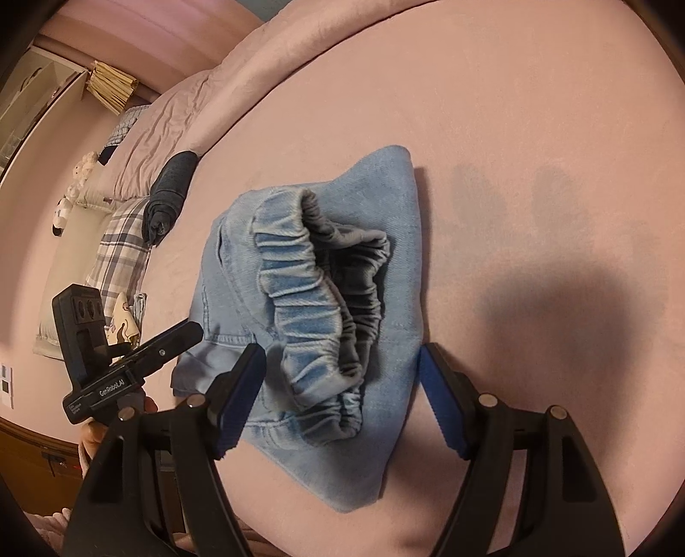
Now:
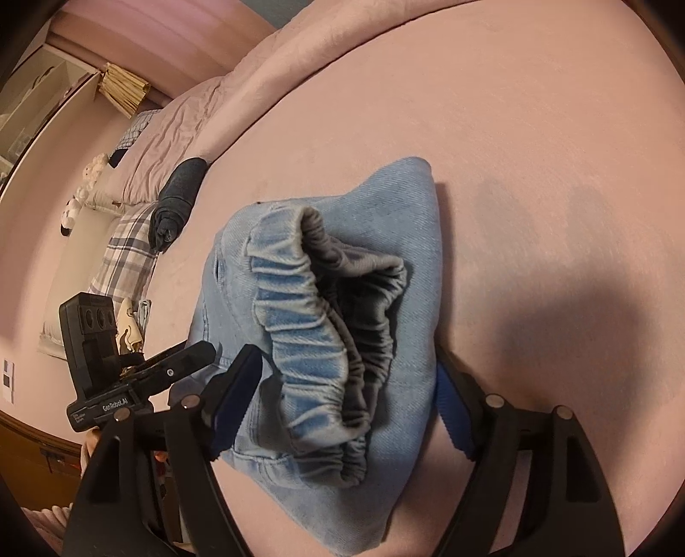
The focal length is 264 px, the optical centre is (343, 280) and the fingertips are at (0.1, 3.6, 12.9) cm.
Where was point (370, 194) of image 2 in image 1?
[357, 179]
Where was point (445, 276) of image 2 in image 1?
[424, 247]
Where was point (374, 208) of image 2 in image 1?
[361, 191]
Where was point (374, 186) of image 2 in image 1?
[360, 172]
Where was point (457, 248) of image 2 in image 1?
[434, 222]
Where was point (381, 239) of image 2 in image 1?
[367, 218]
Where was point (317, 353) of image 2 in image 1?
[315, 313]
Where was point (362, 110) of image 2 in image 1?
[349, 103]
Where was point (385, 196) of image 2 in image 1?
[370, 180]
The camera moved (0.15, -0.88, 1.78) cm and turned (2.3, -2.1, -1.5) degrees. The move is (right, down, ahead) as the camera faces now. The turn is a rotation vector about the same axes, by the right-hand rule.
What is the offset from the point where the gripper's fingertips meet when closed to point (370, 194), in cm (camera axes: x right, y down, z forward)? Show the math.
In image 1: (357, 179)
Lens distortion: small
Corrected for the turn = (357, 179) rotated by (-2.3, 2.1, 1.5) degrees = (369, 191)
Shift in y = 191 − 194 = -3 px, too small to triangulate
Depth ≈ 11.6 cm
Right of the camera = (x − centre x) × depth / focal length = (370 − 343) × 11.6 / 264 = 1.2 cm
Down from the camera = (y − centre y) × depth / focal length = (194 − 280) × 11.6 / 264 = -3.8 cm
From the fingertips = (right, down, depth) − fingertips = (1.2, -3.8, 11.6) − (0.1, 3.6, 12.9) = (1.1, -7.4, -1.3) cm
Between the fingers? no
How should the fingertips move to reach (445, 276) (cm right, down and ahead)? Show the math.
In image 1: (424, 247)
Lens distortion: too large to triangulate
Depth ≈ 11.1 cm
Right of the camera ≈ 4.5 cm
Down from the camera ≈ -0.2 cm
From the fingertips = (right, down, depth) − fingertips = (4.5, -0.2, 11.1) − (0.1, 3.6, 12.9) = (4.4, -3.8, -1.8) cm
Between the fingers? no
